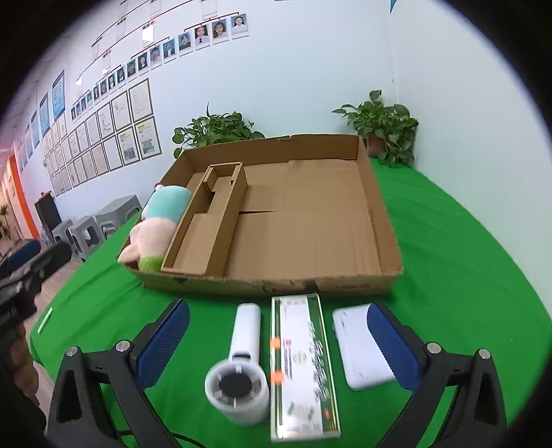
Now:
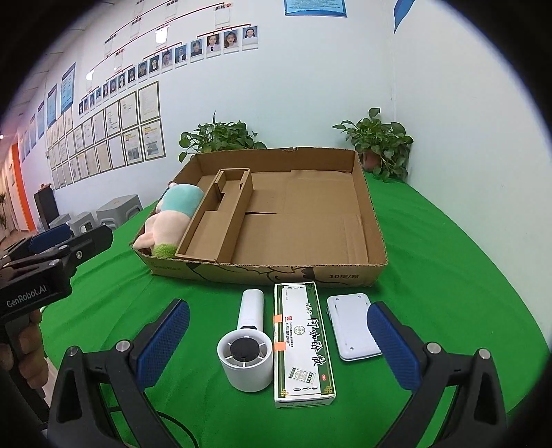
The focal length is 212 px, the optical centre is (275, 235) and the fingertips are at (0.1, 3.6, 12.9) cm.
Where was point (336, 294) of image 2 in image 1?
[344, 306]
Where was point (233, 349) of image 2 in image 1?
[222, 386]
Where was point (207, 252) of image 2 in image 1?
[195, 263]
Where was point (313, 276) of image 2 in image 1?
[315, 288]
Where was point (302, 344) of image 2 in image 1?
[302, 376]
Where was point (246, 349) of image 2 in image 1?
[236, 387]
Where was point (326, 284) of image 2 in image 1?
[332, 294]
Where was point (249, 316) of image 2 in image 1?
[243, 340]
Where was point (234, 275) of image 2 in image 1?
[227, 288]
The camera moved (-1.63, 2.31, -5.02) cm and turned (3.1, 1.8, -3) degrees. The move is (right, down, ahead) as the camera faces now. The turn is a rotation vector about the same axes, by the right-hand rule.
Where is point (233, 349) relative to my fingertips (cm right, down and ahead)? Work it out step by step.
Match in image 1: (222, 386)
Lens distortion: too large to triangulate
Estimated depth ≈ 18.4 cm
Right of the camera ≈ -4.2 cm
Down from the camera ≈ 11.2 cm
Offset = (right, down, depth) - fingertips = (-4.2, 11.2, 18.4) - (0.1, 3.6, 12.9) = (-4.3, 7.6, 5.5) cm
Would the fingertips close on that exact spot? no
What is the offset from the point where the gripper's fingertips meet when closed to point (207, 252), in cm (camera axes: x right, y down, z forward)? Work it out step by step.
Match in image 1: (195, 263)
Lens distortion: too large to triangulate
Estimated depth ≈ 34.8 cm
Right of the camera ≈ -11.6 cm
Down from the camera ≈ 2.8 cm
Offset = (right, down, depth) - fingertips = (-11.6, 2.8, 34.8) - (0.1, 3.6, 12.9) = (-11.7, -0.8, 21.9) cm
Would the fingertips close on that exact spot? no
